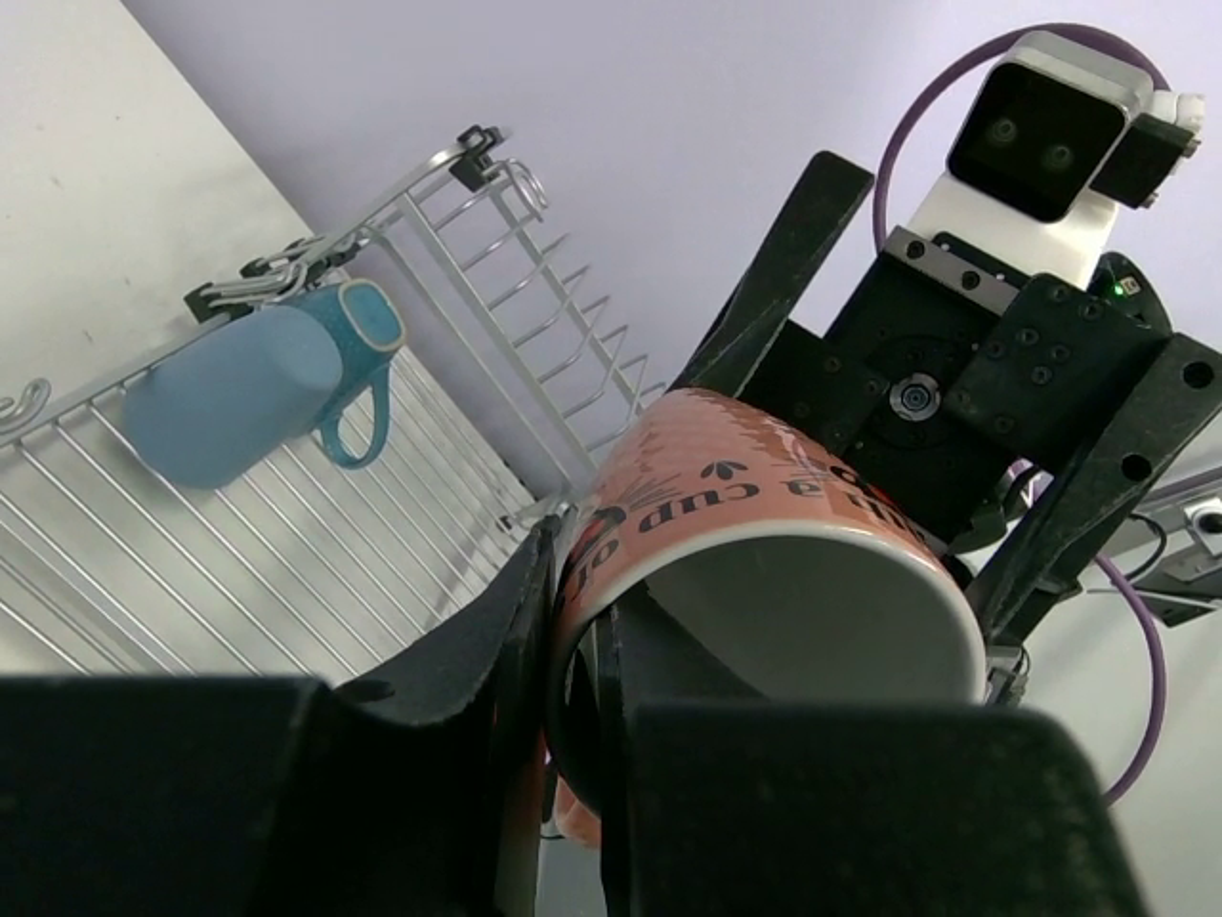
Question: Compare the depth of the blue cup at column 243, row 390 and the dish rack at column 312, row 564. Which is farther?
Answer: dish rack

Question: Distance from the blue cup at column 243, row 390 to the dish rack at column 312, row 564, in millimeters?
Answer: 189

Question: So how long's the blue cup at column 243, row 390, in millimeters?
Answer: 121

